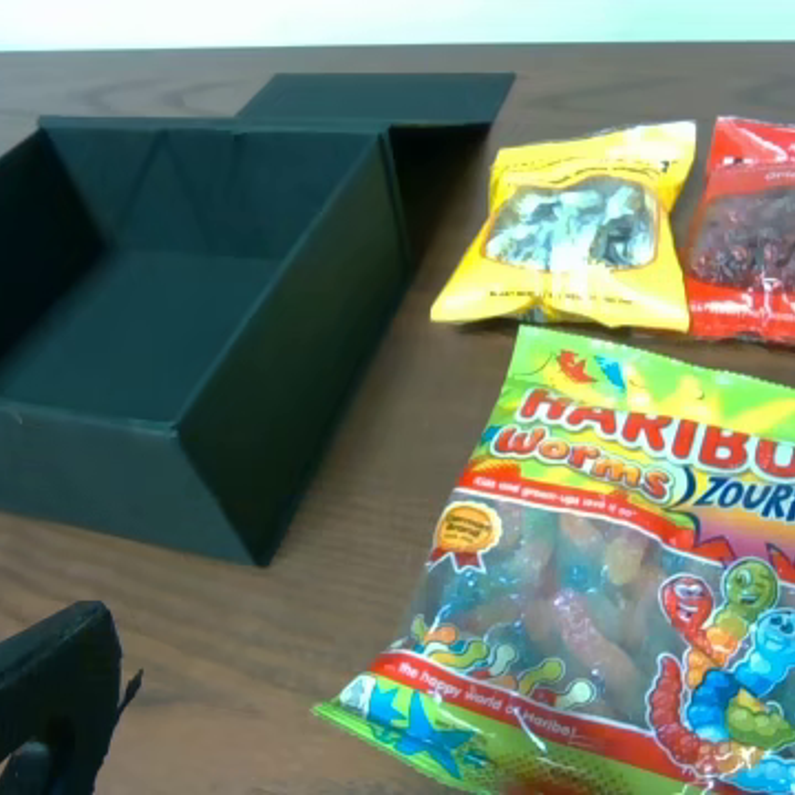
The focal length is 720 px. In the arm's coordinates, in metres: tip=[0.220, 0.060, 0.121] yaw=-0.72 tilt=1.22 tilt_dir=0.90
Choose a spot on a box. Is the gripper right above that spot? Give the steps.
Box: pixel (78, 363)
Spot straight below the gripper: below the image
Error right in the image ≈ -0.210 m
Error up in the image ≈ 0.219 m
Image right, in the arm's axes = (cos(yaw), sin(yaw)) = (cos(-0.72), sin(-0.72)) = (0.752, -0.659)
Image up, in the arm's axes = (-sin(yaw), cos(yaw)) = (0.659, 0.752)
Move = error right × image right + error up × image up = -0.210 × (0.752, -0.659) + 0.219 × (0.659, 0.752) = (-0.014, 0.303) m
New position = tip + move = (0.220, 0.060) + (-0.014, 0.303) = (0.206, 0.363) m
Distance to move = √((-0.014)² + 0.303²) = 0.303 m
Lined up (within 0.02 m)? 0.303 ≥ 0.02, so no
